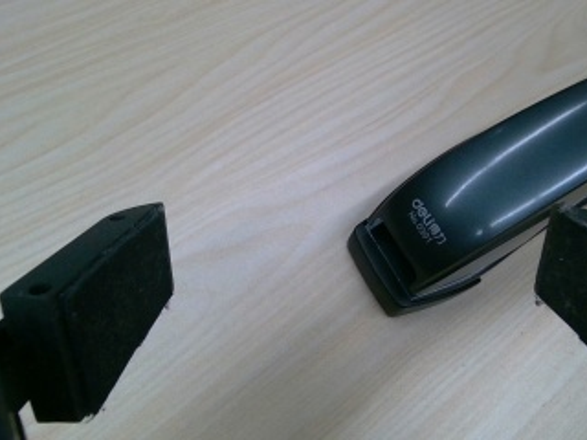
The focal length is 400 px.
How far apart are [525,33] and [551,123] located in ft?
0.57

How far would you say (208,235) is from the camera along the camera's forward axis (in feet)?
0.67

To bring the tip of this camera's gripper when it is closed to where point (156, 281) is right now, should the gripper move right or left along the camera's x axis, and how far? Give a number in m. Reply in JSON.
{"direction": "left", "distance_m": 0.050}

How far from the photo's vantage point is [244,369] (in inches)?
6.90

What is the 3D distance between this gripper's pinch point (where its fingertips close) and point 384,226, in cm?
7.6

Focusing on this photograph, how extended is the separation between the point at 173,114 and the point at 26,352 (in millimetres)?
193

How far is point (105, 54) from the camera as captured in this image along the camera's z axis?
0.26m

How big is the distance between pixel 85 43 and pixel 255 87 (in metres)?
0.11

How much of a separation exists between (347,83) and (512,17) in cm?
14.9

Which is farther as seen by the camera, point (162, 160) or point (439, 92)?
point (439, 92)

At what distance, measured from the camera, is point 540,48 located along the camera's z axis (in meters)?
0.27

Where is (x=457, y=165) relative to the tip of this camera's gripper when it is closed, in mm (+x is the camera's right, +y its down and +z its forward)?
(47, -24, 45)

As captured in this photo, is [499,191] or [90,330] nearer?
[90,330]

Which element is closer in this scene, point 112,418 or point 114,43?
point 112,418

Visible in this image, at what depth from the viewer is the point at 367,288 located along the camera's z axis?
7.52 inches

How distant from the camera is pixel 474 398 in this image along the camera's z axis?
0.17m

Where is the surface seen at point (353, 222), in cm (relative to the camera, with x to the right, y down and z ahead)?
(3.2, 0.1, 20.7)

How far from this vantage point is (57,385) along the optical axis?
2.63 inches

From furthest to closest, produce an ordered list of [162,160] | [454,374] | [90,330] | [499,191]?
[162,160], [454,374], [499,191], [90,330]

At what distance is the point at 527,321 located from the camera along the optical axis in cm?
18.3

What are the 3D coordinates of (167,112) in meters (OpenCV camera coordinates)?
(-0.073, -0.063, 0.238)

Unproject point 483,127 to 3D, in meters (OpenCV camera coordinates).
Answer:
(0.118, -0.057, 0.237)

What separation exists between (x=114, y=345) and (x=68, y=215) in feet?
0.51

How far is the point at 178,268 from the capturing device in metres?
0.20

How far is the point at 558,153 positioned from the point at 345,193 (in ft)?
0.34

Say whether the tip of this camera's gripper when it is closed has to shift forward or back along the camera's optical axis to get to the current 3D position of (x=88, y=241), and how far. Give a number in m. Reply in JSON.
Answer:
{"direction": "back", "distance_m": 0.029}

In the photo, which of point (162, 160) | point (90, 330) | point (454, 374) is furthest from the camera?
point (162, 160)
